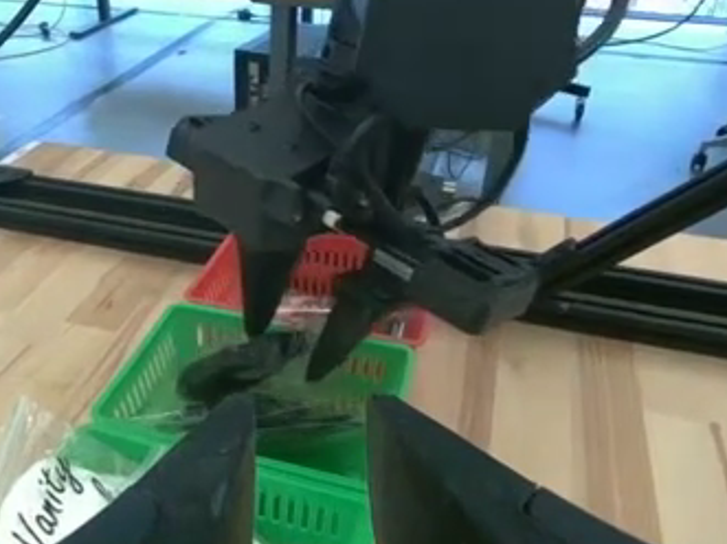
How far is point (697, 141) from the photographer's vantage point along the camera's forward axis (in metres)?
3.212

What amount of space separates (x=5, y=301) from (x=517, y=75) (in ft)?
1.454

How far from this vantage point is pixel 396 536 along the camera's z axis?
8.8cm

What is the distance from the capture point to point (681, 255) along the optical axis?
0.647 m

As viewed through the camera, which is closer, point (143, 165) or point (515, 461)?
point (515, 461)

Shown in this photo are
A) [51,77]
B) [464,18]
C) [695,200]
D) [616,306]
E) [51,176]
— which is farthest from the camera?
[51,77]

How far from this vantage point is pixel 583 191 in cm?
272.2

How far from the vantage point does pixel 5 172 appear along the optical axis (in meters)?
0.654

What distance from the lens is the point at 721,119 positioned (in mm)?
3472

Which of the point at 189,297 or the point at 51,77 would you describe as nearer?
the point at 189,297

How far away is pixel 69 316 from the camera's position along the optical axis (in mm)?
503

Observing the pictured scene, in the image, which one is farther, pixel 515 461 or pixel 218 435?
pixel 515 461

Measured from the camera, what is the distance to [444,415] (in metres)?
0.453

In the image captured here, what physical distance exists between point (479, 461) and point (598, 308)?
484 mm

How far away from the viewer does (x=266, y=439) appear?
0.369 m

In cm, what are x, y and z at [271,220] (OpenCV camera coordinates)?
(-3.4, -1.8, 25.3)

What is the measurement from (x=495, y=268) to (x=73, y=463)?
198 millimetres

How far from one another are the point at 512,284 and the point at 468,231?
0.381 metres

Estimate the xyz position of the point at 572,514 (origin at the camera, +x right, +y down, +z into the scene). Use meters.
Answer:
(0.020, 0.023, 0.071)

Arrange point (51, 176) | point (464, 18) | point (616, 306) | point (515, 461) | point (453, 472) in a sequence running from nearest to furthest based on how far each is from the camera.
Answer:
point (453, 472) < point (464, 18) < point (515, 461) < point (616, 306) < point (51, 176)

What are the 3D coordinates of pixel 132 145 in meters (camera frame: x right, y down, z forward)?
(-0.929, -0.509, 2.780)

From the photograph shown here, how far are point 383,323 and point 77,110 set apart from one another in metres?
2.976

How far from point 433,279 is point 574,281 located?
0.282 m
